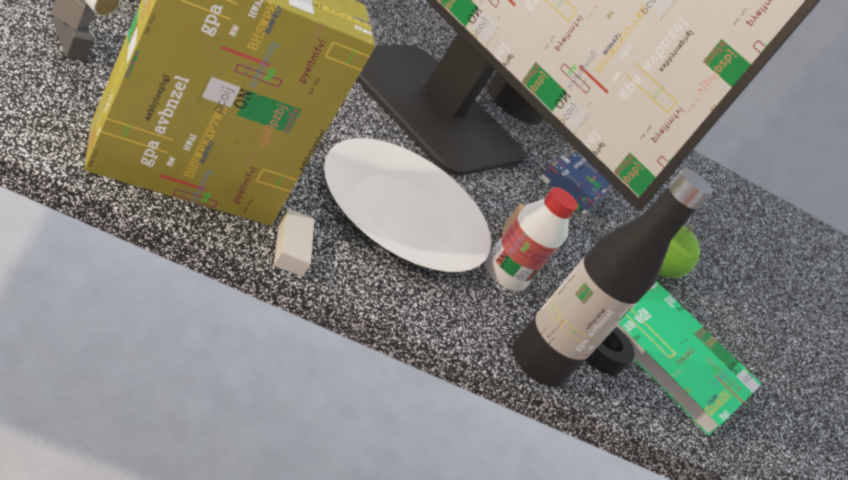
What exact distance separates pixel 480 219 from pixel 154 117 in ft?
1.233

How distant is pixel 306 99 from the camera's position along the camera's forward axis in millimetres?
775

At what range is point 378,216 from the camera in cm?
94.7

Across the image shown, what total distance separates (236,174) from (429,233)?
230 millimetres

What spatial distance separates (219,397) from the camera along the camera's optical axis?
1694 mm

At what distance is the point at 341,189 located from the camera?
932mm

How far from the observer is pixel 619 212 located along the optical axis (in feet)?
4.069

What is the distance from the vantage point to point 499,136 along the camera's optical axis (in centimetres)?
119.8

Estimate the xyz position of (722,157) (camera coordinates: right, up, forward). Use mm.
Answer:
(1114, 308, 3676)

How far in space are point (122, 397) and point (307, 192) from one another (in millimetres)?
823

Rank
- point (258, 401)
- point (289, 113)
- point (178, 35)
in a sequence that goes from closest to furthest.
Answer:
point (178, 35) < point (289, 113) < point (258, 401)

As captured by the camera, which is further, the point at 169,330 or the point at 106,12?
the point at 169,330

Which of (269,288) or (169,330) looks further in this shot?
(169,330)

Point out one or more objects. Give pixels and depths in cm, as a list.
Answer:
- block [294, 242]: 82.8 cm
- book [686, 359]: 102.2 cm

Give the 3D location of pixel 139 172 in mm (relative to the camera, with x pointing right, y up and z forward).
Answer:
(-230, 55, 795)

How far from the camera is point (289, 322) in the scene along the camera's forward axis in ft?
6.304

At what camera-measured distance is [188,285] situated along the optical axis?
1853mm

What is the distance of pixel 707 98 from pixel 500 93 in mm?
365
